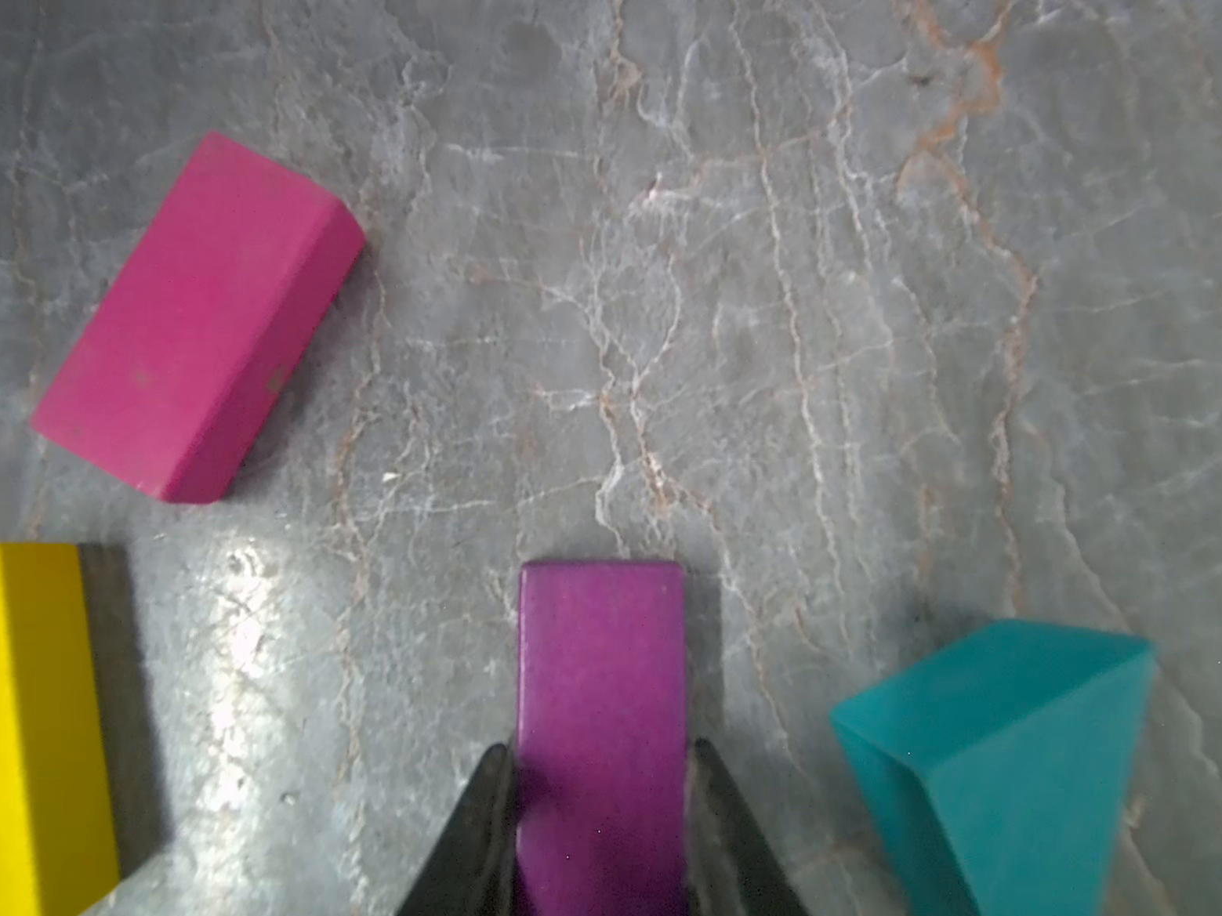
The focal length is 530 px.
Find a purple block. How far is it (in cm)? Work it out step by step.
Location: (600, 642)
Edges: (513, 751), (687, 750)
Size in the image = √((687 − 513)² + (751 − 750)²) = 174 px
Actual size ≈ 2.9 cm
Depth = focal length × actual size / size in the image = 530 × 2.9 / 174 = 8.8 cm
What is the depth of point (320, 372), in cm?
10.9
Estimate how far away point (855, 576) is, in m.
0.107
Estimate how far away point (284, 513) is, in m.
0.105
